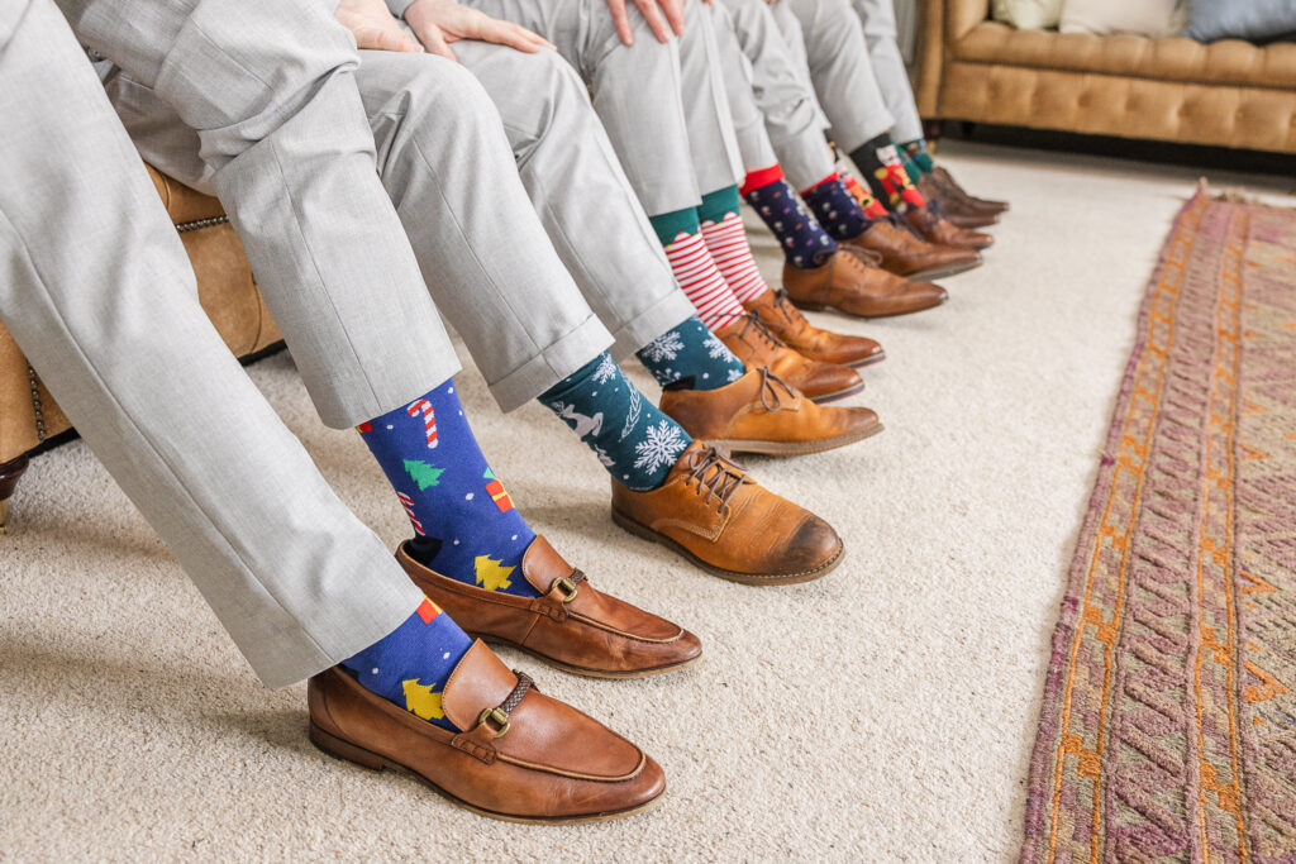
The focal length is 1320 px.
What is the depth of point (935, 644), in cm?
118.7
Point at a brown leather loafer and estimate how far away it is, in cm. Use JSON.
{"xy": [490, 745], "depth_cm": 99.4}
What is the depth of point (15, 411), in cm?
123.6
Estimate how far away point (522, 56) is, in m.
1.29
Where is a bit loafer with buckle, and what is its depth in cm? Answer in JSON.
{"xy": [560, 619], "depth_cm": 112.5}
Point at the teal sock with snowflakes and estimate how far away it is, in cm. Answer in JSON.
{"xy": [618, 424], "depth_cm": 123.3}
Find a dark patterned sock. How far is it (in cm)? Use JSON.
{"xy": [789, 219], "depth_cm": 192.3}
